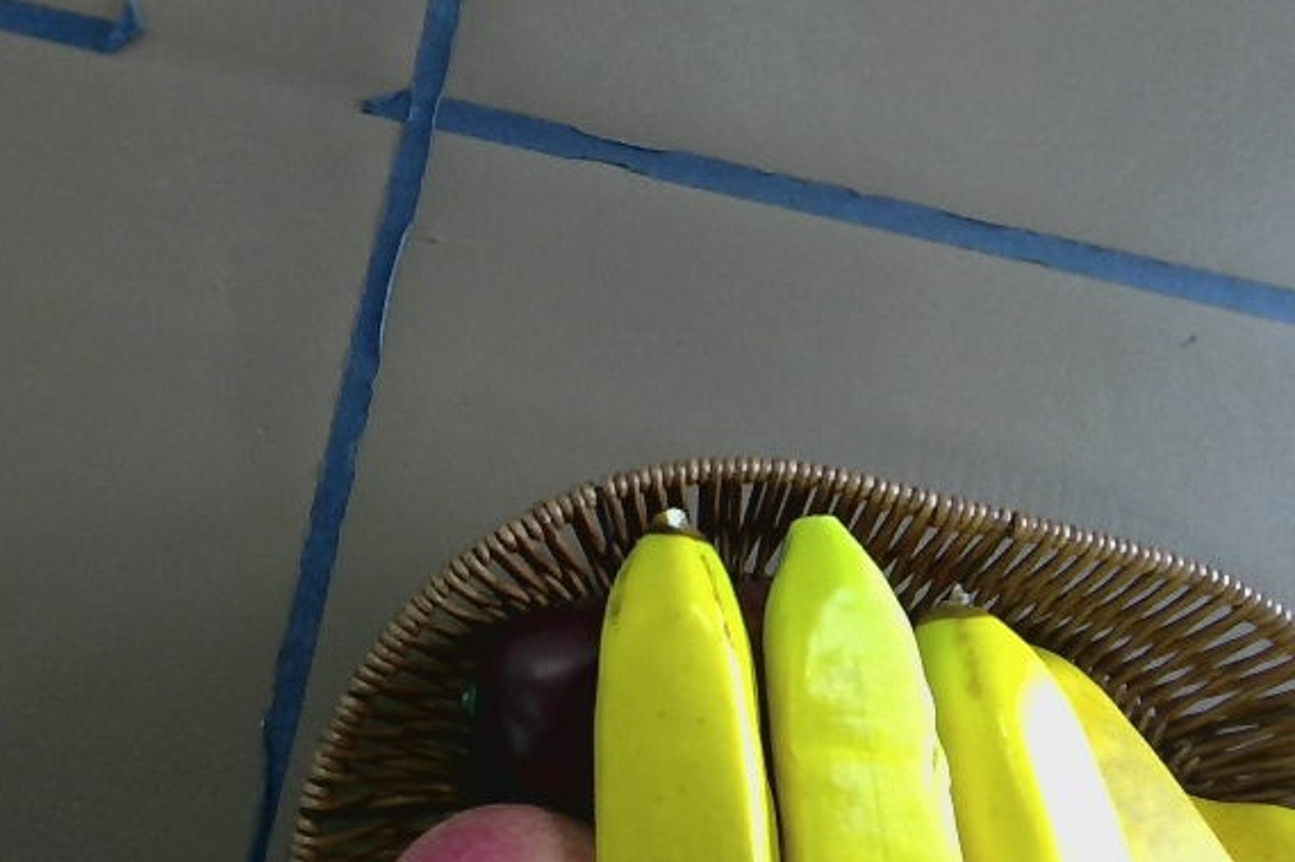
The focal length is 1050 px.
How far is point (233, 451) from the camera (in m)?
0.312
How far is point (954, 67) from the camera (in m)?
0.318
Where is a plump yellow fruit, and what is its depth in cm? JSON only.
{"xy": [863, 785], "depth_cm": 20.9}
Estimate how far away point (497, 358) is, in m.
0.314
